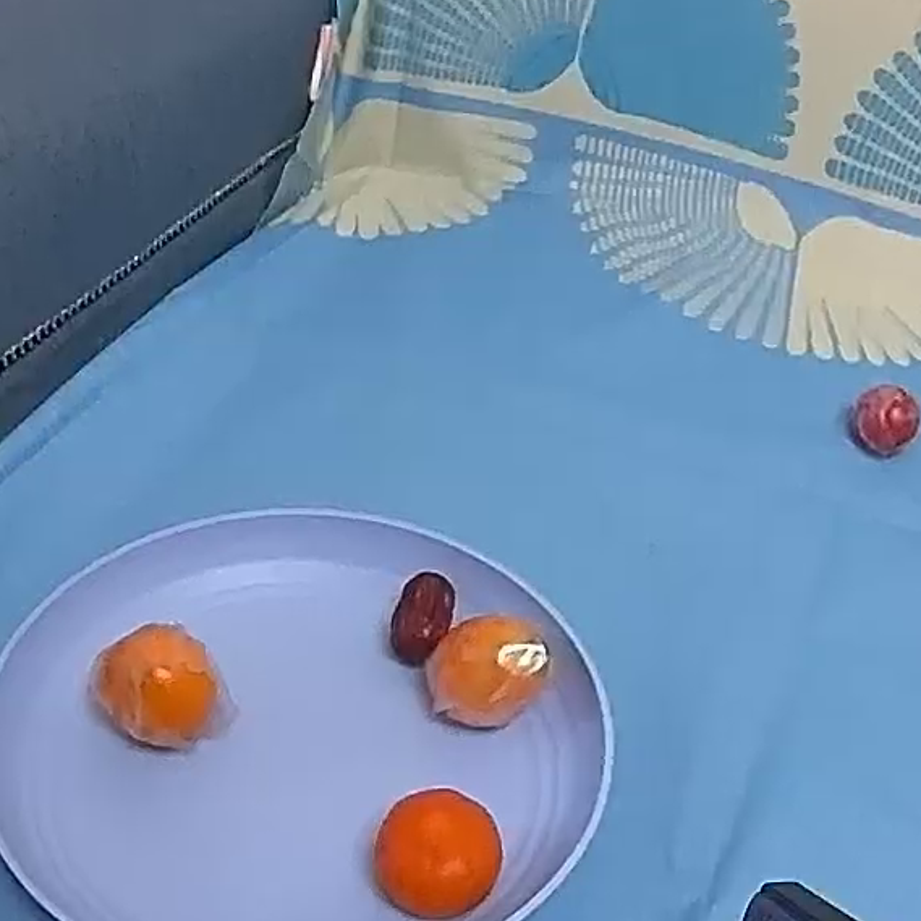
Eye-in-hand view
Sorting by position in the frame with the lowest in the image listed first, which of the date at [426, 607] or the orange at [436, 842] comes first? the orange
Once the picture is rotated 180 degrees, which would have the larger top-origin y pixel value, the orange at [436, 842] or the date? the date
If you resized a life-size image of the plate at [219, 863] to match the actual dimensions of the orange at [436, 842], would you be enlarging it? no
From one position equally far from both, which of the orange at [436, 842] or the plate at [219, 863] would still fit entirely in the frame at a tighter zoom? the orange
